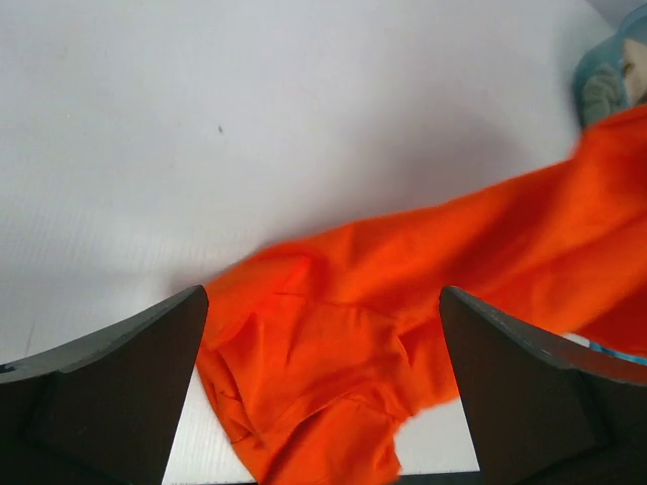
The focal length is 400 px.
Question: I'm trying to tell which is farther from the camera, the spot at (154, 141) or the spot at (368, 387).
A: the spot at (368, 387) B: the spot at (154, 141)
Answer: A

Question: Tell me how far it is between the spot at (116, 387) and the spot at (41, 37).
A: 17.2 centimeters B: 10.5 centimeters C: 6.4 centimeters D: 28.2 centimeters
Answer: D

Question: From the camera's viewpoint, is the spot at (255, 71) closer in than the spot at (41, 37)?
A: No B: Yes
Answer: A

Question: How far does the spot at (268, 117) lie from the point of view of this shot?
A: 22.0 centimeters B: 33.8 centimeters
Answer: B

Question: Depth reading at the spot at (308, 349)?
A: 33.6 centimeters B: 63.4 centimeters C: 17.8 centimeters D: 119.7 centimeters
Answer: A

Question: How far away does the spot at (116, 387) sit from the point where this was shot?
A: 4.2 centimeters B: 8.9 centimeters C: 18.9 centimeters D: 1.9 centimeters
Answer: B

